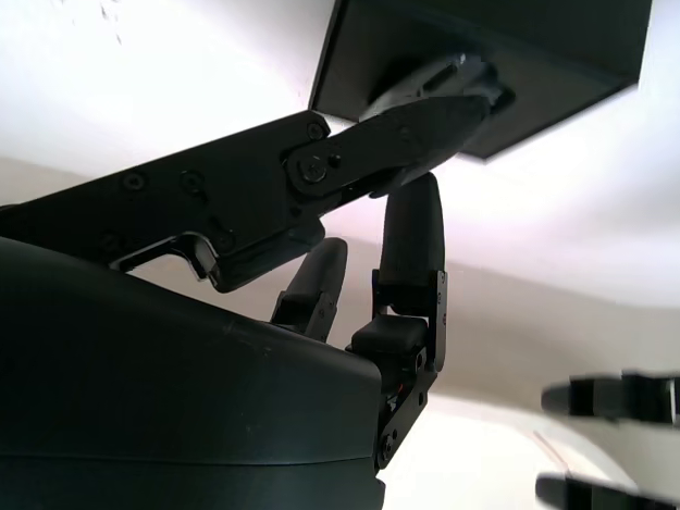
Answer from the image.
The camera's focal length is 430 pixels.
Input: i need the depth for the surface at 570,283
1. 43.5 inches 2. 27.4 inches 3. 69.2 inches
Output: 2
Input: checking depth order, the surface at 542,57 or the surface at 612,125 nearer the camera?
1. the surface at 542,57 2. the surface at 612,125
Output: 1
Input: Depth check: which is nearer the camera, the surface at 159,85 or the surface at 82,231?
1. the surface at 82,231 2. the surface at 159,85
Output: 1
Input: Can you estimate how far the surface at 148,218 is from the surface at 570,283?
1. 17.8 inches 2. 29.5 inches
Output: 2
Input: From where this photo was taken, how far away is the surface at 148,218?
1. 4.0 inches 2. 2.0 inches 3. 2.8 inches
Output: 3
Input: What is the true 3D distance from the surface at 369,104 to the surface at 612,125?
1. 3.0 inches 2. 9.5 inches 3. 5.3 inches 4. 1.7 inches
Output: 3
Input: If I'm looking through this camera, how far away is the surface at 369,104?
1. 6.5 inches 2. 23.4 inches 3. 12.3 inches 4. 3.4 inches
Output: 1
